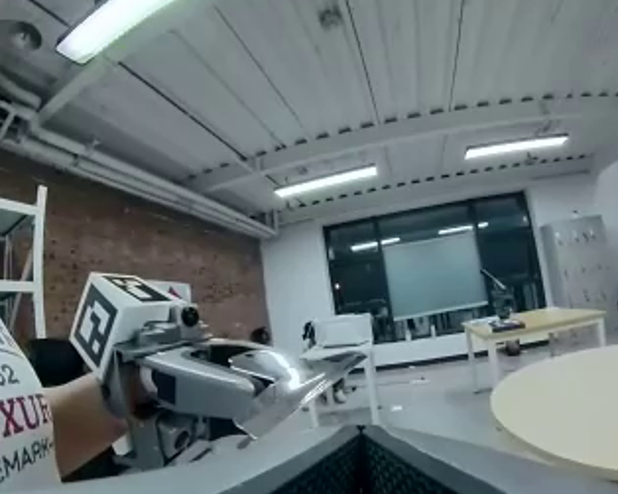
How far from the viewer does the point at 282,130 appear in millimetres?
2648

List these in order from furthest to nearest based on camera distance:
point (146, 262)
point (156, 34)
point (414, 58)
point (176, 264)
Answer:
1. point (176, 264)
2. point (146, 262)
3. point (414, 58)
4. point (156, 34)

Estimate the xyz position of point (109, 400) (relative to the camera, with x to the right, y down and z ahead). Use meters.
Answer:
(-0.165, 0.118, 0.206)

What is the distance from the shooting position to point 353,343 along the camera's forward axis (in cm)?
230.9

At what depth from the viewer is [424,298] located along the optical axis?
3.99 metres

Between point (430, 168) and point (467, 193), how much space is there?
0.75 metres

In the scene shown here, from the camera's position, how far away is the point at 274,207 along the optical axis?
14.423 feet

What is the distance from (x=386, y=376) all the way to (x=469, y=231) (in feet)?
7.80

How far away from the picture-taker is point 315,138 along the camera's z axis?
2802 mm

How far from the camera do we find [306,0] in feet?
4.58

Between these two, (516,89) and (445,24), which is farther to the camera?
(516,89)

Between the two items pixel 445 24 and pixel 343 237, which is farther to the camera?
pixel 343 237

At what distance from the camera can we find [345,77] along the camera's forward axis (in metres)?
2.03

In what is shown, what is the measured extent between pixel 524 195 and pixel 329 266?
3115mm

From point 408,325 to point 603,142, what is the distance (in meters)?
3.75

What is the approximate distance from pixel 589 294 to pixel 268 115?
4231 mm

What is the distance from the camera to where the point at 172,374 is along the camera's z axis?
0.586 ft

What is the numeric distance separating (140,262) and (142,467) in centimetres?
282.4

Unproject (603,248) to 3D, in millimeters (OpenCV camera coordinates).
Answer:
(3765, -45, 2722)

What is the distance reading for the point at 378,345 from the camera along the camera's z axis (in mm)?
4061

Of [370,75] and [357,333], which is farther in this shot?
[357,333]

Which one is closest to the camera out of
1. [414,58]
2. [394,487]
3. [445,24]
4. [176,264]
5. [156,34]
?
[394,487]

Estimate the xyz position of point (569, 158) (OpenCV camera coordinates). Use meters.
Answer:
(3.606, -1.351, 3.161)
